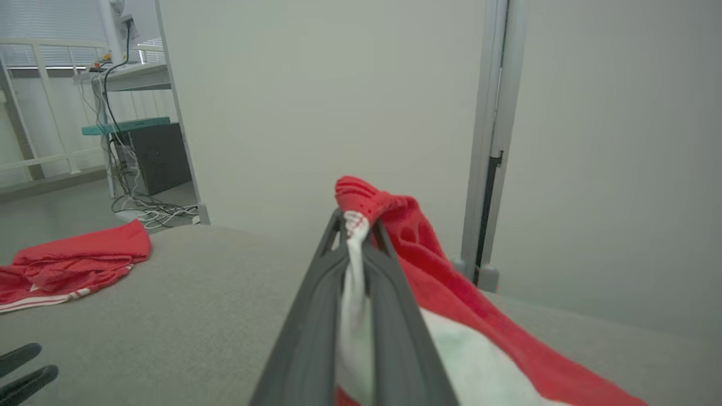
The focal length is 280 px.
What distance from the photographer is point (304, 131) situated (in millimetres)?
744

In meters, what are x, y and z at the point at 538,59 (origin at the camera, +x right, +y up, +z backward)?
(0.316, 0.248, -0.479)

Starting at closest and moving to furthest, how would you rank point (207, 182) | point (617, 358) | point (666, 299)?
point (617, 358) < point (666, 299) < point (207, 182)

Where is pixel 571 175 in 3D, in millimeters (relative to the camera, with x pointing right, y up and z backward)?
(394, 46, -505)

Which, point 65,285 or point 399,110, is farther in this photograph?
point 399,110

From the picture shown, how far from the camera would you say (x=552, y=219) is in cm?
54.1

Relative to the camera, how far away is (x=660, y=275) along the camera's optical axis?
47.7 cm

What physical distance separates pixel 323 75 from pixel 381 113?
0.174 metres

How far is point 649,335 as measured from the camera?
0.978 feet

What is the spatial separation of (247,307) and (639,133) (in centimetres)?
65.9

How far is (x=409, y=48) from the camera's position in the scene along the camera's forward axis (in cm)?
56.3

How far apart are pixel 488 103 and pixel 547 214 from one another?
24.9 cm

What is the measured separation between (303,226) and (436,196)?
420mm

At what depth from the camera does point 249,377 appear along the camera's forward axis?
0.798 ft

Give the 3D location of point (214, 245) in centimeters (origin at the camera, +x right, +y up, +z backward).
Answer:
(-25.7, -8.1, -48.8)

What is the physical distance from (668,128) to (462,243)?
404mm

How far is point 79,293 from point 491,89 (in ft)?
2.391

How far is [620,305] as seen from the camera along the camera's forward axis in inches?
20.55

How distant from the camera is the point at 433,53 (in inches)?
21.50

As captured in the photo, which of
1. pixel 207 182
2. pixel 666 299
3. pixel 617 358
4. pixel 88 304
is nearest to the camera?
pixel 617 358

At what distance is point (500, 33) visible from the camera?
1.615ft

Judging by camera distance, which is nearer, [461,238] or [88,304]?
[88,304]

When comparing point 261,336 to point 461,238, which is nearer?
point 261,336
